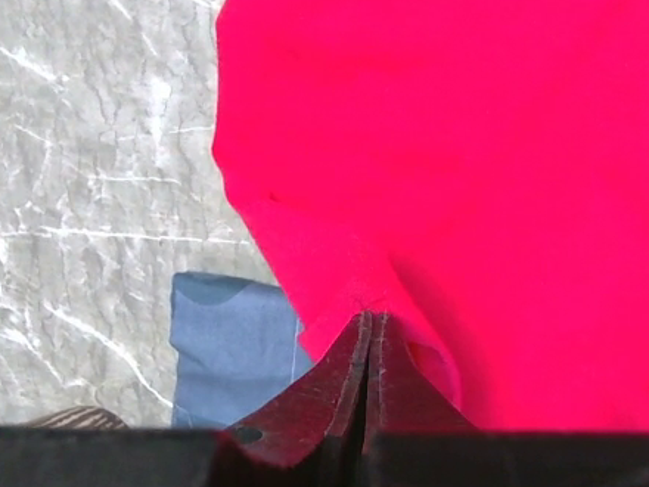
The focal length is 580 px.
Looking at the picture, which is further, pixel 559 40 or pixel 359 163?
pixel 359 163

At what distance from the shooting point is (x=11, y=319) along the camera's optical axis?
0.267m

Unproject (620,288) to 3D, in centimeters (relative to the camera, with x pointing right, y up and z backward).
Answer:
(10.1, -1.5, -18.7)

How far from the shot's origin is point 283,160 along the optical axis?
0.207 meters

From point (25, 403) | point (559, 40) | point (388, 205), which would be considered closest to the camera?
point (559, 40)

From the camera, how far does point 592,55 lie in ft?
0.575

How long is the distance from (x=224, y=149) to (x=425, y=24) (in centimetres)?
8.1

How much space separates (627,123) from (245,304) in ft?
0.476

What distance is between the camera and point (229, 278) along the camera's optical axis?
0.744 feet

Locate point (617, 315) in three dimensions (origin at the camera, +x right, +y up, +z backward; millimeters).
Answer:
(101, -25, -189)

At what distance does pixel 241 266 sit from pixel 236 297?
1.7 centimetres

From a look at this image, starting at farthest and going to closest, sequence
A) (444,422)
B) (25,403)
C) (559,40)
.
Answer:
(25,403) → (559,40) → (444,422)

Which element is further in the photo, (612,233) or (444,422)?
(612,233)

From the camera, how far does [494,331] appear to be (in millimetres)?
201

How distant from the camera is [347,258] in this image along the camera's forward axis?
7.87 inches

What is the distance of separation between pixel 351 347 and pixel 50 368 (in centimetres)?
19.8

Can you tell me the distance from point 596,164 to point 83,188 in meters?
0.194

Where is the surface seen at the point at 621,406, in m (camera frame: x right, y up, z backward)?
(0.103, -0.056, -0.188)

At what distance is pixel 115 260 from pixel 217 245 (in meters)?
0.046

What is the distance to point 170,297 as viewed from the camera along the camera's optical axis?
24.3 cm

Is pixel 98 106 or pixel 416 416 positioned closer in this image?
pixel 416 416

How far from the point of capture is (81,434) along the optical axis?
0.036 m

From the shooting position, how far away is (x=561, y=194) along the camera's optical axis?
0.187 metres
